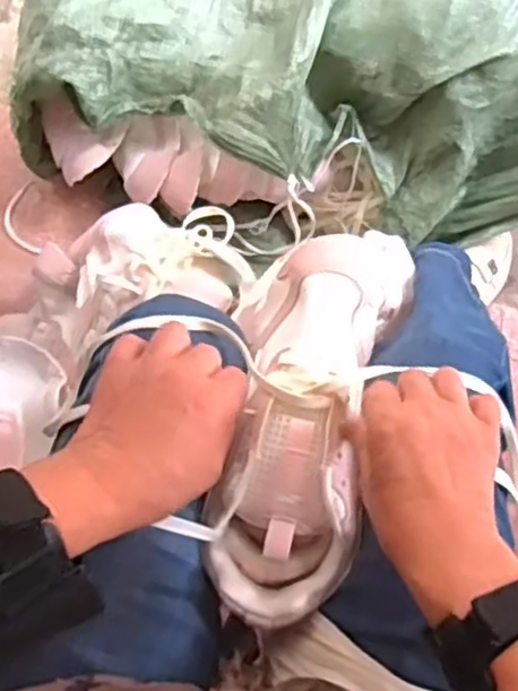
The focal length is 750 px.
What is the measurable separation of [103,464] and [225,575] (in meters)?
0.143

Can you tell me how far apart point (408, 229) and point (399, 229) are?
0.036 feet

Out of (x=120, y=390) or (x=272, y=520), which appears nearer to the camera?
(x=120, y=390)

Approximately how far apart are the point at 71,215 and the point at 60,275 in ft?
0.677

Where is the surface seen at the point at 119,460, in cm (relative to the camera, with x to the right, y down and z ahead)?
(-6.6, 5.4, 37.7)

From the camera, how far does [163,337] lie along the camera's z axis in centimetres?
44.4

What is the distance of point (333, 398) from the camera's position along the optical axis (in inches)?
18.60

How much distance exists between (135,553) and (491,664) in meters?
0.213

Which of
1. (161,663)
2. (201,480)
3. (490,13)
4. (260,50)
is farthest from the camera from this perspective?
(260,50)

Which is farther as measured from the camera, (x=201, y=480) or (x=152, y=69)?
(x=152, y=69)

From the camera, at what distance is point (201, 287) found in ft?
2.345

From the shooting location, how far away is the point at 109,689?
17.16 inches

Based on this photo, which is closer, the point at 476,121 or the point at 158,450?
the point at 158,450

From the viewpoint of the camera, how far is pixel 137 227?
0.774 m

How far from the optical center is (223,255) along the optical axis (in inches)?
28.32

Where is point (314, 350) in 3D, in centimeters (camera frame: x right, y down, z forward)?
(3.6, 0.2, 48.1)

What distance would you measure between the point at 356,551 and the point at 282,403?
4.25 inches

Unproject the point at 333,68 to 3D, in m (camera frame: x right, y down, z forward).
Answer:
(0.079, -0.299, 0.782)

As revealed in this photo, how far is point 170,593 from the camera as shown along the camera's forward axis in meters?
0.469

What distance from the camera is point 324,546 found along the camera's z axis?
1.639 ft

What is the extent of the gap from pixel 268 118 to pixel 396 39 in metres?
0.158

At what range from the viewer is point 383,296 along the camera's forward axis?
538 millimetres

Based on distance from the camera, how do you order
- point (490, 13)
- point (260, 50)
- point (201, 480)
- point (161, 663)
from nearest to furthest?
point (201, 480) → point (161, 663) → point (490, 13) → point (260, 50)
